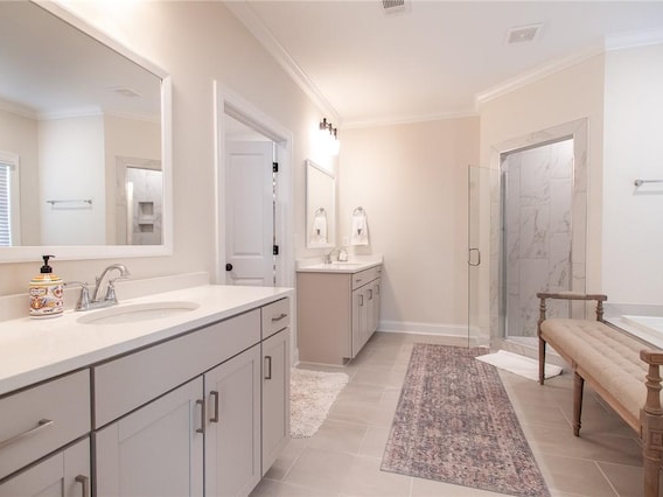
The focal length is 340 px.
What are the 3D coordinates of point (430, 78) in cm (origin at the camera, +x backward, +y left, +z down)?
(-325, -94, -162)

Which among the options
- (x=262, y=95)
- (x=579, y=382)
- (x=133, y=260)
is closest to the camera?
(x=133, y=260)

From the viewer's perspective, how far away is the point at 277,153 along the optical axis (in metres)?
3.07

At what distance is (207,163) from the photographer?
197 cm

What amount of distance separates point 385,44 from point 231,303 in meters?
2.38

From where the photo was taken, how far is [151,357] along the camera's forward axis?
949 millimetres

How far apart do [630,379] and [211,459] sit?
178cm

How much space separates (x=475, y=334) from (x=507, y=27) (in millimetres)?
2834

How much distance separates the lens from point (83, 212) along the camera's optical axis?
1.30m

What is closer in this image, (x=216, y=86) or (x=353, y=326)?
(x=216, y=86)

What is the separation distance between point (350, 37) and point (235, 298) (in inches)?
85.6

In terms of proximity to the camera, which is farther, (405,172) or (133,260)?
(405,172)

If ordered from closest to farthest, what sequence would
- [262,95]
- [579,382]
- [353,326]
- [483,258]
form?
[579,382], [262,95], [353,326], [483,258]

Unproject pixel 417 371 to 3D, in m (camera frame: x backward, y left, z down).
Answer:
(-2.98, -0.75, 1.07)

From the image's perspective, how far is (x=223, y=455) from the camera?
1.23 m

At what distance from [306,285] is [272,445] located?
5.48 feet

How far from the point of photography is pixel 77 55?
1290mm

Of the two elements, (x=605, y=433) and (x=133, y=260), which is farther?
(x=605, y=433)

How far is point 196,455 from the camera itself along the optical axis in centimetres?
111

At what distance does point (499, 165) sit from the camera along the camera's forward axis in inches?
140

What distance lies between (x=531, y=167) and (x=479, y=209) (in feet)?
3.22

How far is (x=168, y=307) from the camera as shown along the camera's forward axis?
56.8 inches

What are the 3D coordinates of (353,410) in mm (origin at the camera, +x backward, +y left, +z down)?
(-2333, -149, 1101)
